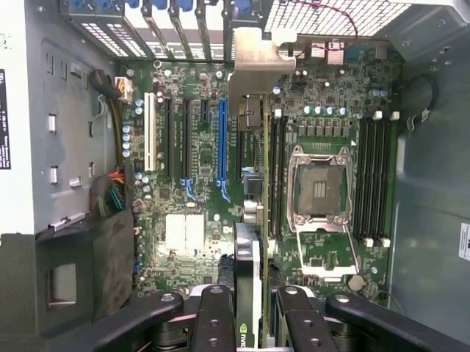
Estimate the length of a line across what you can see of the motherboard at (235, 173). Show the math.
Real span ≈ 30.4 cm
Edge pixels: (135, 175), (394, 171)
Apparent span = √((394 − 135)² + (175 − 171)²) = 259 px
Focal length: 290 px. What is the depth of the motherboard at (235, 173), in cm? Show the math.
Depth = focal length × real span ÷ apparent span = 290 × 30.4 ÷ 259 = 34.0 cm
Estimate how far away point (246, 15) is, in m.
0.219
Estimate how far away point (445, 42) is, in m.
0.237
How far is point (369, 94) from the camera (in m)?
0.335
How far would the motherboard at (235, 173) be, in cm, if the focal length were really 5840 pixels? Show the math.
Depth = focal length × real span ÷ apparent span = 5840 × 30.4 ÷ 259 = 685.5 cm
